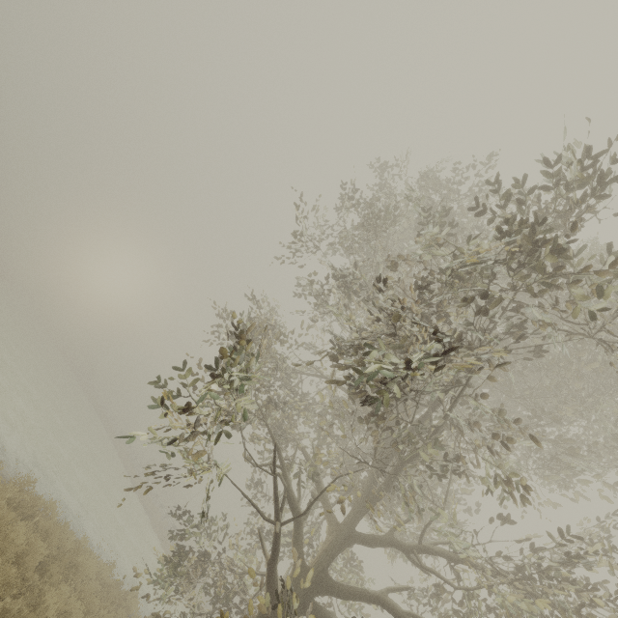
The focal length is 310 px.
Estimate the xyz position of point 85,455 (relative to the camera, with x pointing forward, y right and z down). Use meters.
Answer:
(23.75, -17.18, 11.24)

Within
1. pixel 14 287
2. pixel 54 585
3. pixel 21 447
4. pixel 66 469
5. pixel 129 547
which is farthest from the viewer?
pixel 14 287

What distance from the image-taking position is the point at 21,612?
5617 millimetres

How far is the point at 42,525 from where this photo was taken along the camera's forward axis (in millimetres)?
8562

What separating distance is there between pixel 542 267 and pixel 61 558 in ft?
40.2

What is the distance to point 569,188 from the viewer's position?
4109 millimetres

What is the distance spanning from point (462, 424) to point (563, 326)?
5505mm

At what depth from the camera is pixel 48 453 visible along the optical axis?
50.9 ft

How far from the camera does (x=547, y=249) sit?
138 inches

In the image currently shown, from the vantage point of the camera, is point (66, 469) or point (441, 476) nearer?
point (441, 476)

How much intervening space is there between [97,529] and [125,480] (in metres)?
22.4

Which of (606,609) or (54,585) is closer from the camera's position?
(606,609)

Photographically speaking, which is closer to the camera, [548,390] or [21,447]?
[548,390]

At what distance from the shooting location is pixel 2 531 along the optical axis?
6.25m

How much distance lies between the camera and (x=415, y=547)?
6441mm

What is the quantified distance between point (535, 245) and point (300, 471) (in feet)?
22.1

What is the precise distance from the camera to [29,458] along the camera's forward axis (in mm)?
12430

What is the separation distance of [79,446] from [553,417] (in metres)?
29.9

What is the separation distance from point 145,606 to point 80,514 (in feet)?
16.1

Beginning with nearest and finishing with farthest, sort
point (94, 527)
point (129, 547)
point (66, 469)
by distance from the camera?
point (94, 527)
point (66, 469)
point (129, 547)
